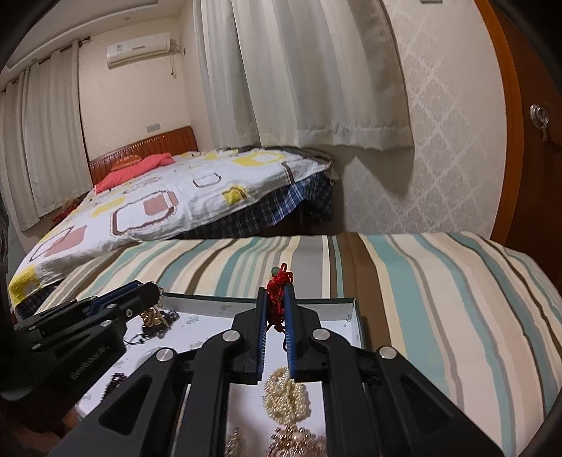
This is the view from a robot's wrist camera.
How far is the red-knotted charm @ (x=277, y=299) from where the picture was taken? approximately 4.6in
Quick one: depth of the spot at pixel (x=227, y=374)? approximately 2.4in
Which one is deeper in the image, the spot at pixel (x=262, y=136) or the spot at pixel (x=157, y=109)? the spot at pixel (x=157, y=109)
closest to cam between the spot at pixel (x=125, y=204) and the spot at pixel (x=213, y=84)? the spot at pixel (x=125, y=204)
